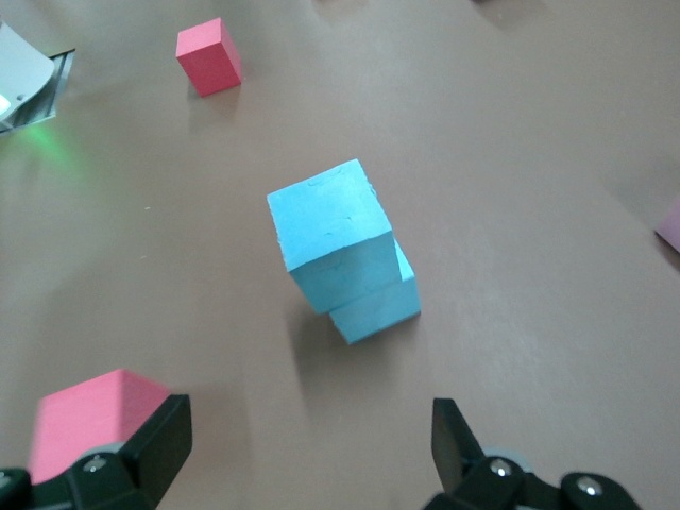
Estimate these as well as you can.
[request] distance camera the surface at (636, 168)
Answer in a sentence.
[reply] In camera coordinates, the surface at (636, 168) has a depth of 33.3 cm.
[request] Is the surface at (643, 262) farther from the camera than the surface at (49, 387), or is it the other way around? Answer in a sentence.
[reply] Of the surface at (643, 262) and the surface at (49, 387), the one farther from the camera is the surface at (49, 387).
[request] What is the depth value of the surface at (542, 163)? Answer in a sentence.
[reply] The distance from the camera to the surface at (542, 163) is 35.7 cm.
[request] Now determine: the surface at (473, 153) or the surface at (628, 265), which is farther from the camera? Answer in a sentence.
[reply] Of the surface at (473, 153) and the surface at (628, 265), the more distant from the viewpoint is the surface at (473, 153).
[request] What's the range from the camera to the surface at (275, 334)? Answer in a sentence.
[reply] The surface at (275, 334) has a depth from the camera of 33.4 cm.
